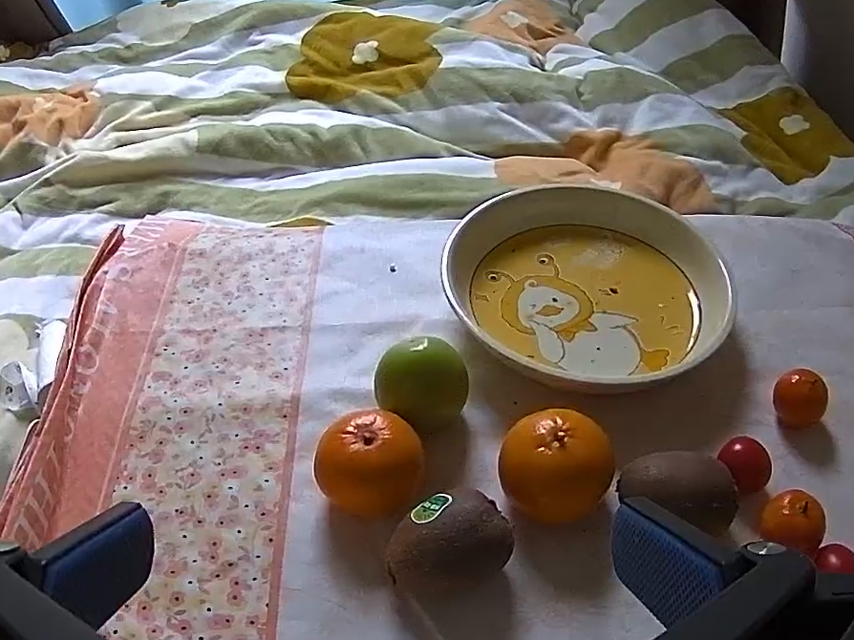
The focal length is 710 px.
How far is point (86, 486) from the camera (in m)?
0.399
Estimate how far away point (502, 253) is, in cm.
50.6
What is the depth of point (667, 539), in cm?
11.5
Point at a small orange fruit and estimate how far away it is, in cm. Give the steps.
Position in the image: (554, 457)
Opposite edges: (502, 484), (611, 447)
Apparent size = sqrt((611 - 502)^2 + (484 - 447)^2) = 115 px
Actual size ≈ 5.9 cm
Depth = focal length * actual size / apparent size = 710 * 5.9 / 115 = 36.4 cm
